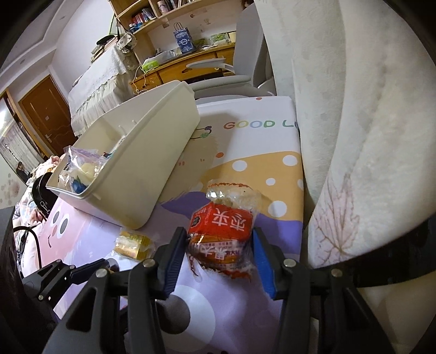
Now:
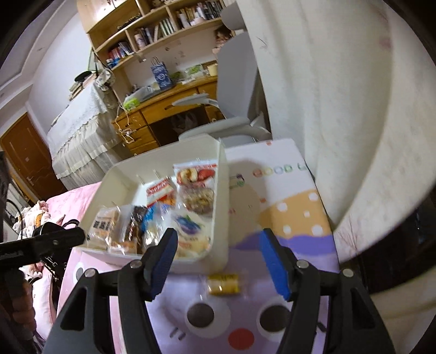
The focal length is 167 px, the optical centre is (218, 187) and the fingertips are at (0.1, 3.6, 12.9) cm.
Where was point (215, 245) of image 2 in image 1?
[106, 185]
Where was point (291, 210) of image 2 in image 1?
[250, 171]
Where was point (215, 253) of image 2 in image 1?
[109, 195]
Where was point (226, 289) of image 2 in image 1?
[127, 249]
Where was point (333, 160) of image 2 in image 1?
[309, 97]
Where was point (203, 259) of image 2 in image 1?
[88, 196]
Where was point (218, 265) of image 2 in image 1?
[123, 217]
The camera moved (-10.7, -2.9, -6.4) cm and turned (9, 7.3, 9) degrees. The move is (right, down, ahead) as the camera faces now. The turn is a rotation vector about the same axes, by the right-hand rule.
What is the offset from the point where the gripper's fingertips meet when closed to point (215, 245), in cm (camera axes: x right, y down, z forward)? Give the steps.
Same point in image 1: (106, 185)
Lens distortion: too large to triangulate
Estimated depth: about 16.8 cm
Right of the camera: about -0.3 cm
Down from the camera: about 6.1 cm
Offset = (right, down, depth) - fingertips = (-0.3, 6.1, 16.8) - (0.1, 3.6, 12.9) = (-0.4, 2.5, 3.9) cm
Would closing now pinch that exact spot? no
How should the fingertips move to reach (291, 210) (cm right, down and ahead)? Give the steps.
Same point in image 1: (250, 171)
Lens distortion: too large to triangulate
Estimated depth: about 25.1 cm
Right of the camera: about 11.8 cm
Down from the camera: about 3.7 cm
Offset = (right, down, depth) - fingertips = (11.8, 3.7, 25.1) - (0.1, 3.6, 12.9) = (11.7, 0.1, 12.2) cm
Would closing now pinch that exact spot? no
